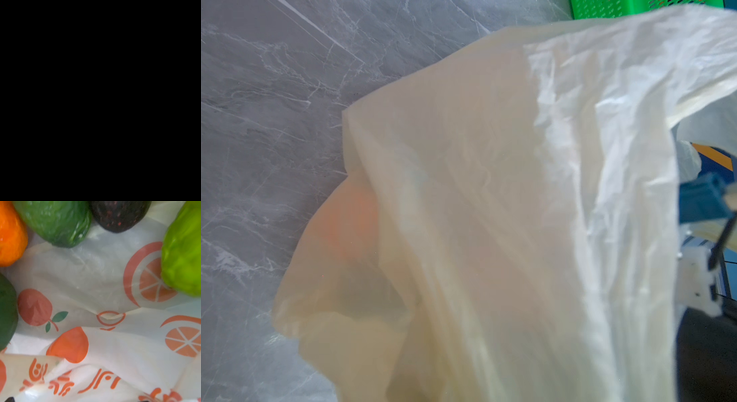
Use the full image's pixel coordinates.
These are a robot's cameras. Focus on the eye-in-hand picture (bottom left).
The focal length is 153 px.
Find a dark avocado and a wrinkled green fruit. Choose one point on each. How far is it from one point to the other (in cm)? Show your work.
Dark avocado: pixel (118, 207), depth: about 11.4 cm
Wrinkled green fruit: pixel (55, 212), depth: about 11.3 cm
Difference in the image plane: about 4.8 cm
Depth difference = 11.4 - 11.3 = 0.1 cm
Distance = sqrt(difference in the image plane^2 + depth difference^2) = sqrt(4.8^2 + 0.1^2) = 4.8 cm
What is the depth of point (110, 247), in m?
0.159
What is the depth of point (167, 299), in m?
0.161
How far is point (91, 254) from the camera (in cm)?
16.2
